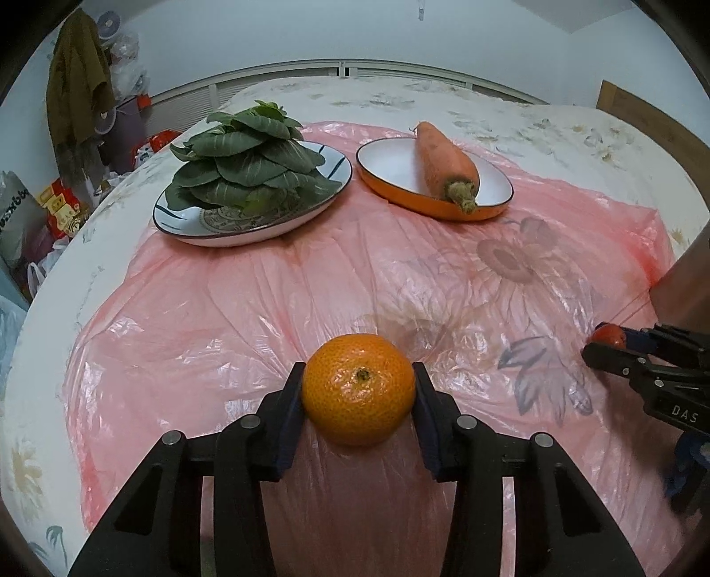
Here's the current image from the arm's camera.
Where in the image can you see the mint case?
Not found.
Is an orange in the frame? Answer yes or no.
Yes.
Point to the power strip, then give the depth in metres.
Not visible.
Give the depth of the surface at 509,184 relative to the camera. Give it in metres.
0.245 m.
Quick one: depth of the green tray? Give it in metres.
Not in the image.
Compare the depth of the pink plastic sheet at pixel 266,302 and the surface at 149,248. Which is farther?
The surface at 149,248.
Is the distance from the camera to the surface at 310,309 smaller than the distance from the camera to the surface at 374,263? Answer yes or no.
Yes.
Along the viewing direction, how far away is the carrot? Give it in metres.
0.199 m.
